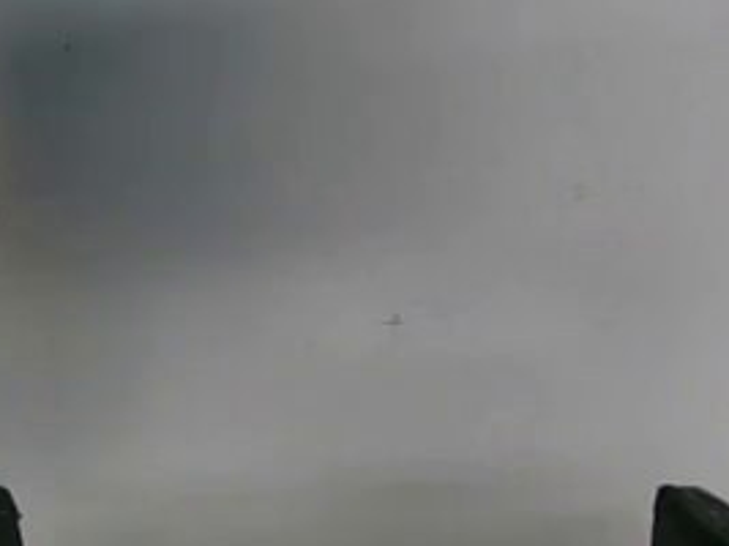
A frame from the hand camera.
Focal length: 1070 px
**Distance between pixel column 331, row 369 and pixel column 113, row 460 please
(1) 0.02 metres (2) 0.03 metres (3) 0.05 metres (4) 0.01 metres**
(3) 0.05 metres

**How far off is pixel column 113, row 460 from whoever took this picture?
(1) 0.22 metres (2) 0.11 metres**
(1) 0.22 metres

**Let me know the depth of pixel column 348, row 23.
(1) 0.21 metres (2) 1.37 metres (3) 0.73 metres (4) 0.39 metres**
(1) 0.21 metres

